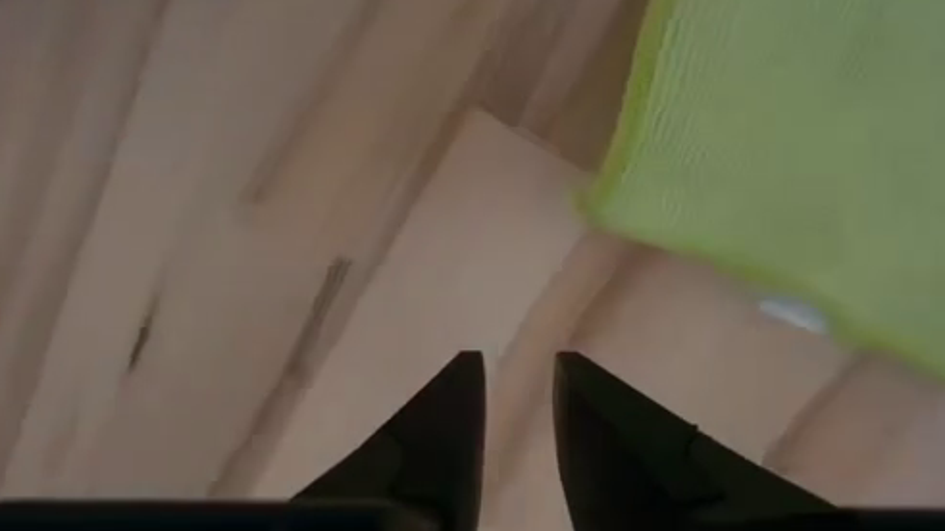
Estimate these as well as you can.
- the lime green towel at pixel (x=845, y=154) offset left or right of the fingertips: right: 0.084 m
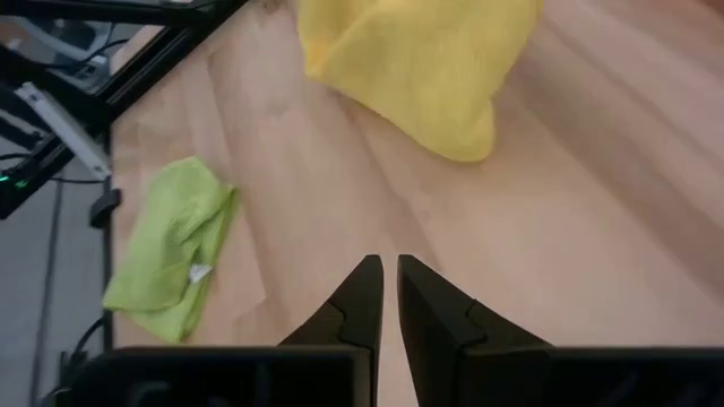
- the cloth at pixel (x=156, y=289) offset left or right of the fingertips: left: 0.198 m
